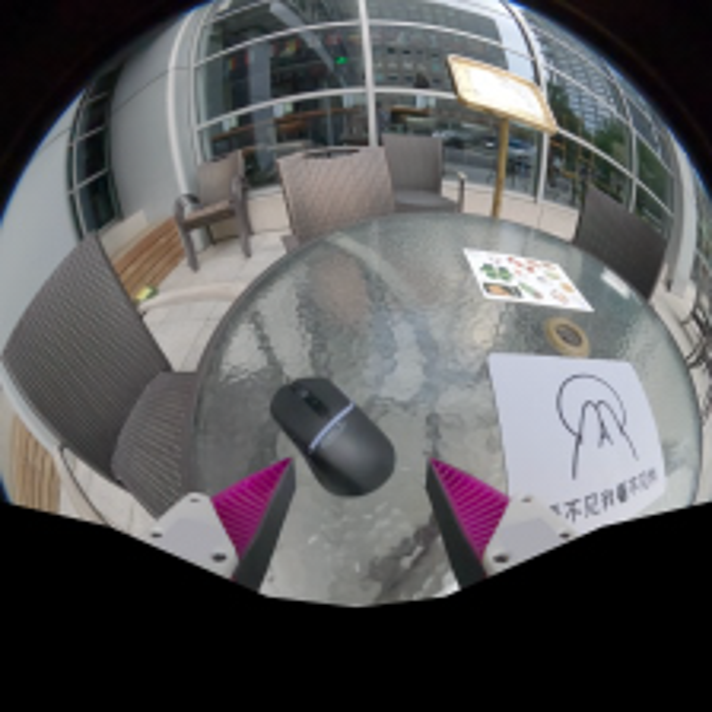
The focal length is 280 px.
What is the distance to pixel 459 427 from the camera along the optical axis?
22.5cm

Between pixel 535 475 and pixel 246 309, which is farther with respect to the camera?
pixel 246 309

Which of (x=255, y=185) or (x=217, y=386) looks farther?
(x=255, y=185)

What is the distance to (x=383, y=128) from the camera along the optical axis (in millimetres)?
1904

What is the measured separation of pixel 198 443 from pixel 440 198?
2206mm

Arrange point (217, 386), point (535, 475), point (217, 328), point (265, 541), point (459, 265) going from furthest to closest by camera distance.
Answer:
point (459, 265) > point (217, 328) > point (217, 386) > point (535, 475) > point (265, 541)

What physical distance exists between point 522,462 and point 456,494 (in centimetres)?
13.1

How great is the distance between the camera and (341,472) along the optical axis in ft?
0.594

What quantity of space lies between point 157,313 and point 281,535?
224.7cm

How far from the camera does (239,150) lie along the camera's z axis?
1.873 m

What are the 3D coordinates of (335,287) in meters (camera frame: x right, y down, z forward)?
(-0.030, -0.095, 0.383)

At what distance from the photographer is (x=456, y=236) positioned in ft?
1.608

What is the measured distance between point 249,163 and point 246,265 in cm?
135.0

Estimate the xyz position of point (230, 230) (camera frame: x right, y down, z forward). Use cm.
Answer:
(-134.7, -133.2, 253.9)

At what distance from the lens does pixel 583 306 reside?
0.335 meters

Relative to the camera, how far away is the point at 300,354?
0.298 meters

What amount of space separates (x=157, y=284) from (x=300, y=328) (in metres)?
2.636

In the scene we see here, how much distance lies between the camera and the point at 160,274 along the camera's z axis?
211.8 cm

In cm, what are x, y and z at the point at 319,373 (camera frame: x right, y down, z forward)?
(-3.7, 1.8, 27.7)

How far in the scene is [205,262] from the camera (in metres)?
2.267

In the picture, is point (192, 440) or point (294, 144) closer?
point (192, 440)

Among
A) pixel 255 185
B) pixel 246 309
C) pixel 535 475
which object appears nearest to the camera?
pixel 535 475

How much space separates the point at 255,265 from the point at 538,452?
226.2cm
